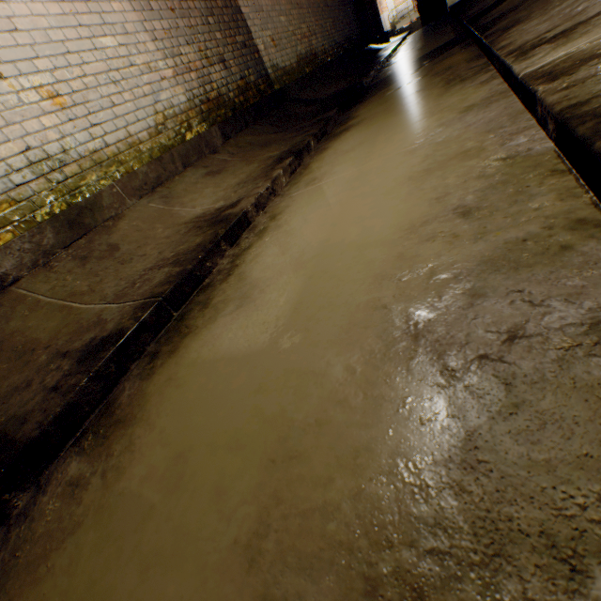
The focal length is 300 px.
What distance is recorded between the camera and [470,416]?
1.78 ft

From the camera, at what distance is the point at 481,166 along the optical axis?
48.2 inches

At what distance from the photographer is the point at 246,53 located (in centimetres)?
507

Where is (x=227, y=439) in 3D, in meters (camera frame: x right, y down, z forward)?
(-0.19, 0.36, 0.77)

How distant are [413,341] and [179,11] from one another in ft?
17.4

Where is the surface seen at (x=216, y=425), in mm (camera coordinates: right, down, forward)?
(-231, 345, 827)

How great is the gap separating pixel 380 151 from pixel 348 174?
28 cm

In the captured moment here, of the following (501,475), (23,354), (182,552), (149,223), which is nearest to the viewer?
(501,475)

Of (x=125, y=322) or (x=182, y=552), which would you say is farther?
(x=125, y=322)

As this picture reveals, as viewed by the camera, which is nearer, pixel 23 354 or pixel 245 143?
pixel 23 354

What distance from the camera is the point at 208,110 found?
4094 mm

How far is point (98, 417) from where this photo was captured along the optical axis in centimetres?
116

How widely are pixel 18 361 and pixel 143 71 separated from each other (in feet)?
11.0

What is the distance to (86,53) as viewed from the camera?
283 centimetres

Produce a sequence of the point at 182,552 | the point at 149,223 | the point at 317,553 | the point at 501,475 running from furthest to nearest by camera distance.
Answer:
the point at 149,223 > the point at 182,552 > the point at 317,553 > the point at 501,475

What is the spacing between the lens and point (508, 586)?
38 cm

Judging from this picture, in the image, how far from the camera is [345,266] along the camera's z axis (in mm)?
1140

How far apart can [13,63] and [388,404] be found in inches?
142

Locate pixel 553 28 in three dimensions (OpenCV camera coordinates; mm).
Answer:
(1488, -1598, 1767)

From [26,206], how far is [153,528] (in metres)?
2.68

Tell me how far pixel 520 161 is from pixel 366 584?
53.4 inches

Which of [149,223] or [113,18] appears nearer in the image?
[149,223]

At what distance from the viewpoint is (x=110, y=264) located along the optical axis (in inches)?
85.0
